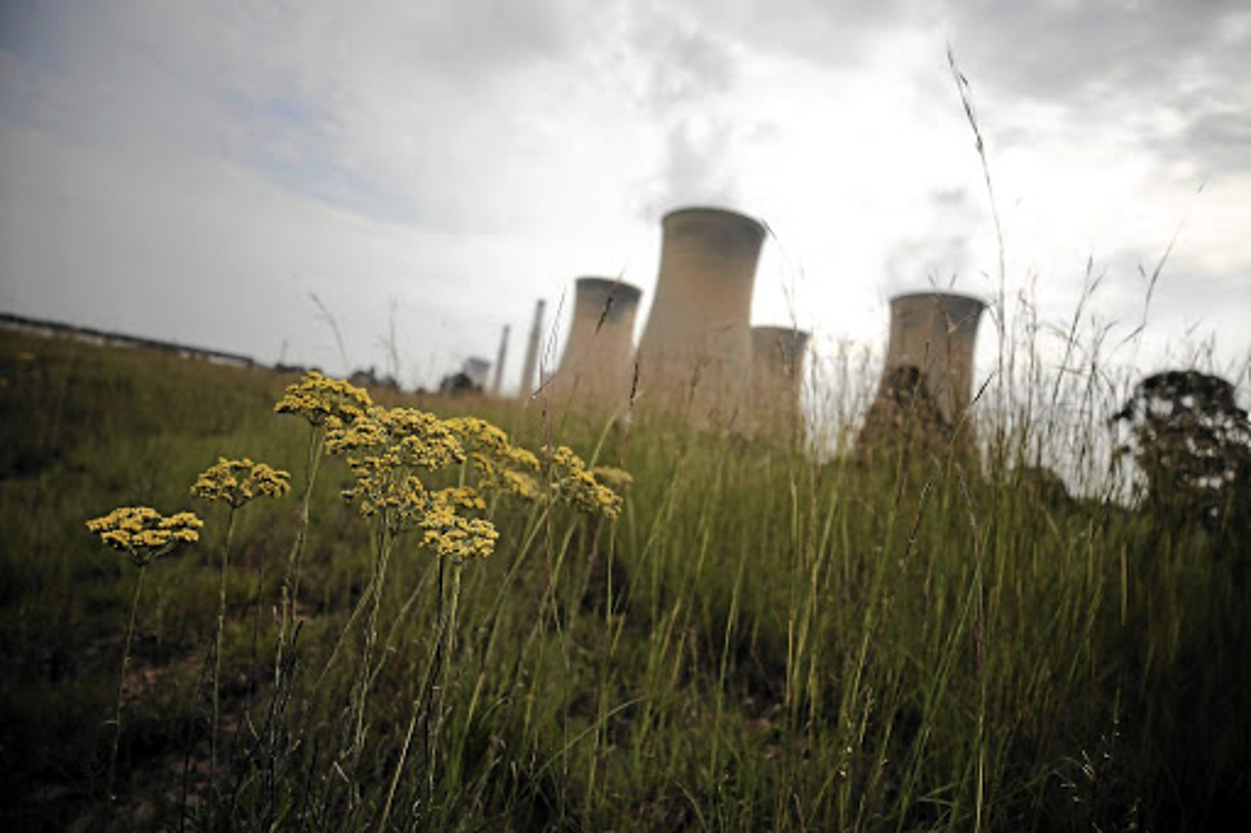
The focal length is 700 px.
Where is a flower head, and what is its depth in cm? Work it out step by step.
Location: (145, 531)
Opposite edges: (89, 528), (199, 533)
Apparent size = sqrt((199 - 89)^2 + (533 - 528)^2) = 110 px
Physical size ≈ 6.0 cm
Distance from the camera = focal length * physical size / apparent size = 700 * 6.0 / 110 = 38.2 cm
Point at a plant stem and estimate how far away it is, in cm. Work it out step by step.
Location: (218, 655)
Opposite edges: (211, 787), (230, 506)
Apparent size = sqrt((230 - 211)^2 + (787 - 506)^2) = 282 px
Physical size ≈ 16.8 cm
Distance from the camera = focal length * physical size / apparent size = 700 * 16.8 / 282 = 41.7 cm
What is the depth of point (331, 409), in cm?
45.1
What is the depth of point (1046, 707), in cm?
59.4
